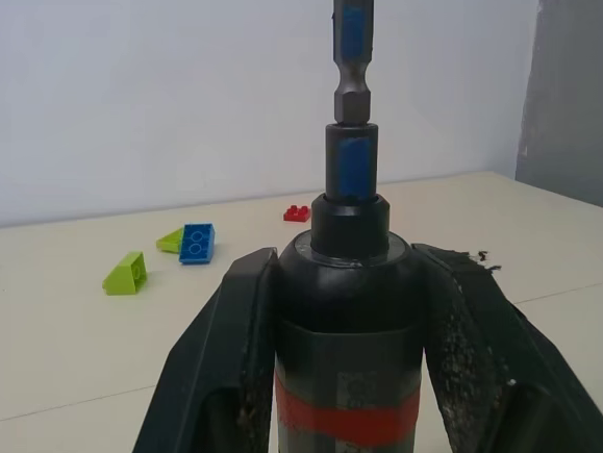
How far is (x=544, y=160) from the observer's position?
0.726 m

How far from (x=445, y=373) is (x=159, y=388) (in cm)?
5.0

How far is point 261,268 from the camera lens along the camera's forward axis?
0.278 feet

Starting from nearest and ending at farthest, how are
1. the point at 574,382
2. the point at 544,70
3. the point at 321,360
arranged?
the point at 574,382 < the point at 321,360 < the point at 544,70

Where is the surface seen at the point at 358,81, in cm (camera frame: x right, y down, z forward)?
(1.1, -2.8, 7.9)

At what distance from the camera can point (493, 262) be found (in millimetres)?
419

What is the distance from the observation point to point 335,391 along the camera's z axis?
0.084m

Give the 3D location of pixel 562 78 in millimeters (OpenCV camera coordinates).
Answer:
(436, -248, 668)

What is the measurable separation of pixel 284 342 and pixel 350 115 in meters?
0.049

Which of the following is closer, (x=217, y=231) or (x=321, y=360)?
(x=321, y=360)

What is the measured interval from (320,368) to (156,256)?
42.0 centimetres

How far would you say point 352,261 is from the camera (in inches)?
3.26

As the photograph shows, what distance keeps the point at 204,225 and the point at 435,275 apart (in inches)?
15.97

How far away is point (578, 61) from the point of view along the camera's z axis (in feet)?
2.088

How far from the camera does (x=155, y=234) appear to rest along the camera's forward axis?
0.530m

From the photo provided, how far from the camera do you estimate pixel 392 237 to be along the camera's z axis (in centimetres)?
9.3

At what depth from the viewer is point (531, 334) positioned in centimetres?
6.3

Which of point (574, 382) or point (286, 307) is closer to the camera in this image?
point (574, 382)

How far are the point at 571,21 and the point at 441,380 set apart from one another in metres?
0.778

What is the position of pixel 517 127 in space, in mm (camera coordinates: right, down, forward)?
(405, -186, 758)

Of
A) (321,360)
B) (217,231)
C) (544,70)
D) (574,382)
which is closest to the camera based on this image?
(574,382)

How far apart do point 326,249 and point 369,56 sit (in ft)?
0.128

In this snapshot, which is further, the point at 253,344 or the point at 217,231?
the point at 217,231
